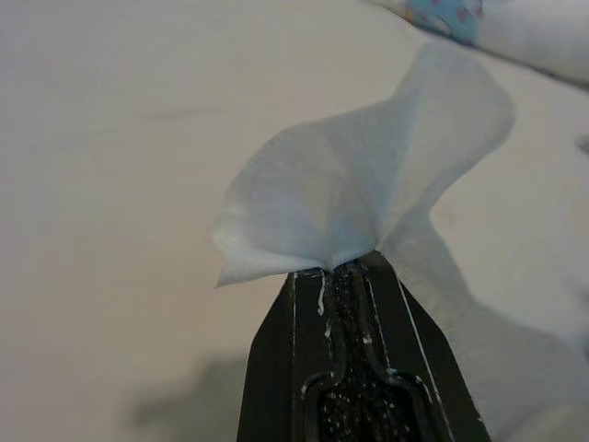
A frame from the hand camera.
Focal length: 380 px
[INFO] viewer distance to point (392, 334) (inches): 2.6
[INFO] viewer distance to point (228, 204) (inches): 3.9
[INFO] viewer distance to the white tissue at (369, 192) (inches): 3.7
[INFO] viewer distance to point (354, 319) (inches): 2.8
[INFO] viewer distance to point (574, 339) (inches): 8.9
[INFO] viewer distance to point (354, 139) (inches): 4.0
